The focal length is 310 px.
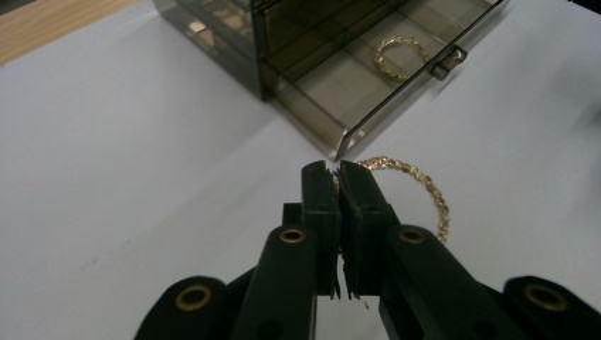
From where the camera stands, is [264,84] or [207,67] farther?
[207,67]

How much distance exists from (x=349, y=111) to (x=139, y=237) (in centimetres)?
15.4

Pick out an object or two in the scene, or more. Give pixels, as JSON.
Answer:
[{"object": "smoky clear drawer box", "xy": [333, 78]}, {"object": "gold bracelet", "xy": [417, 191]}]

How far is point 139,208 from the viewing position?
179 millimetres

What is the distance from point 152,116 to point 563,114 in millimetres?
295

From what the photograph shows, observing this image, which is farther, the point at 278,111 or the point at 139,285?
the point at 278,111

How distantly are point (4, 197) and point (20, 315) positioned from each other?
71 millimetres

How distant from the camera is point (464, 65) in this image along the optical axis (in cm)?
24.4

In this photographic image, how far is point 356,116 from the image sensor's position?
214 millimetres

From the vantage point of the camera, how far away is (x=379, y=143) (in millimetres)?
206

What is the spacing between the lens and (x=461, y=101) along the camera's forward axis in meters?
0.227

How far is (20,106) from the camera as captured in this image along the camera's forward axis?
210mm

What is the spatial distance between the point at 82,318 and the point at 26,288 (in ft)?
0.116

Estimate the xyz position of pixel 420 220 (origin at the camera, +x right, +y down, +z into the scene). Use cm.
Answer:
(7.1, 3.0, 18.3)

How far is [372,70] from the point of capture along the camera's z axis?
236 mm

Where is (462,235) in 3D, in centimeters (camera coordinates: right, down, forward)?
(9.5, 3.8, 17.9)

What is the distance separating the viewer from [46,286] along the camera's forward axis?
0.516 ft

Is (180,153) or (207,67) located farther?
(207,67)
